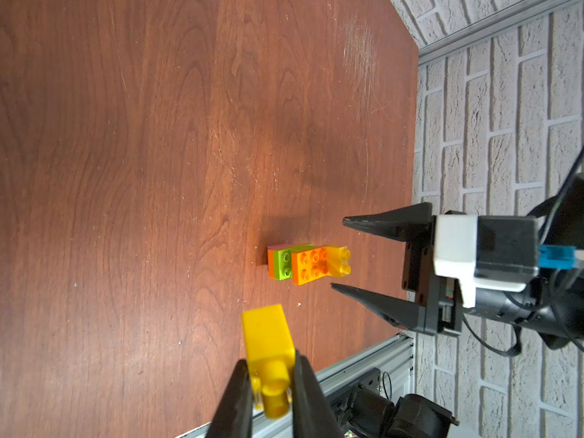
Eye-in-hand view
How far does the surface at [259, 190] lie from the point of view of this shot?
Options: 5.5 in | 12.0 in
12.0 in
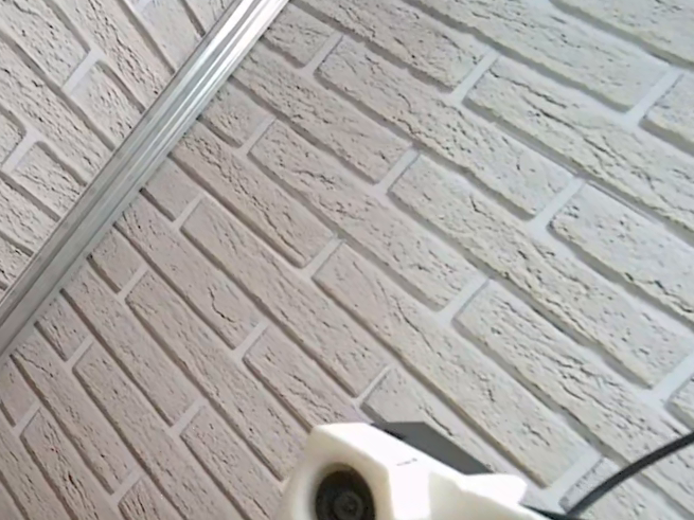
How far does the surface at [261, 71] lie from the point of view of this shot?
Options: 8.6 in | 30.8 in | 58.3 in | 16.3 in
30.8 in
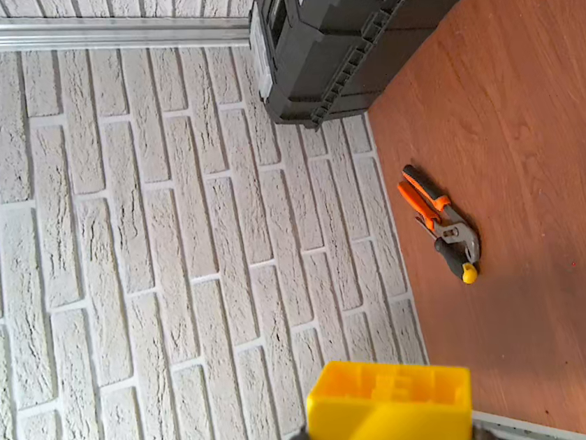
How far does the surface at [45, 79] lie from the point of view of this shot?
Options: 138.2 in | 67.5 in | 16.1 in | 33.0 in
33.0 in
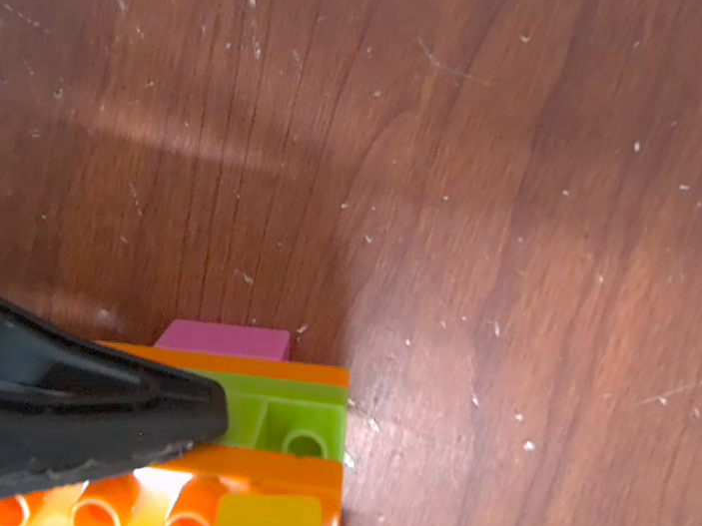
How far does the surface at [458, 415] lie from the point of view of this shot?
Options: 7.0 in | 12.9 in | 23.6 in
7.0 in
